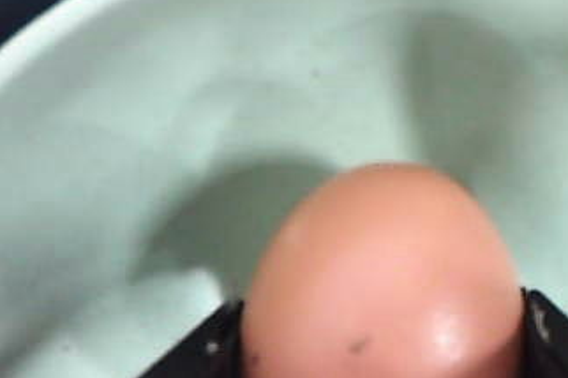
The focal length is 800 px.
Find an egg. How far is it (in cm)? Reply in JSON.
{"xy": [383, 320], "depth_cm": 10.3}
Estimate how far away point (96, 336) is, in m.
0.130
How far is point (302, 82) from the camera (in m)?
0.133
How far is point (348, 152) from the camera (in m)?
0.141
